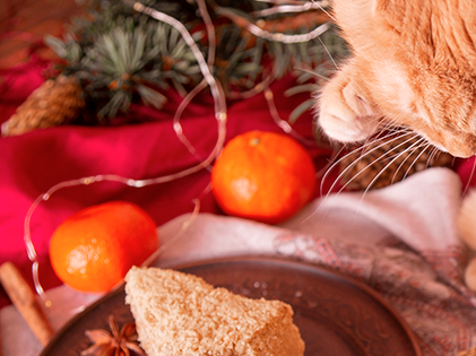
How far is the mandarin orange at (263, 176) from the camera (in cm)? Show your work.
Edge pixels: (211, 176), (316, 177)
True size ≈ 6.4 cm
Size in the image = √((316 - 211)² + (177 - 176)²) = 105 px
Focal length ≈ 1180 px
Distance = focal length × true size / size in the image = 1180 × 6.4 / 105 = 71.9 cm
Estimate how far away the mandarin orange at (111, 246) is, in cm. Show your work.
Edge pixels: (61, 280), (141, 208)
True size ≈ 6.1 cm
Size in the image = √((141 - 61)² + (280 - 208)²) = 108 px
Distance = focal length × true size / size in the image = 1180 × 6.1 / 108 = 66.6 cm
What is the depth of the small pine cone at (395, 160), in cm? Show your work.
Edge pixels: (341, 184), (447, 152)
True size ≈ 7.2 cm
Size in the image = √((447 - 341)² + (184 - 152)²) = 111 px
Distance = focal length × true size / size in the image = 1180 × 7.2 / 111 = 76.5 cm
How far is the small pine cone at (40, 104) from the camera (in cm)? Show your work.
Edge pixels: (1, 126), (83, 94)
True size ≈ 5.7 cm
Size in the image = √((83 - 1)² + (126 - 94)²) = 88 px
Distance = focal length × true size / size in the image = 1180 × 5.7 / 88 = 76.4 cm
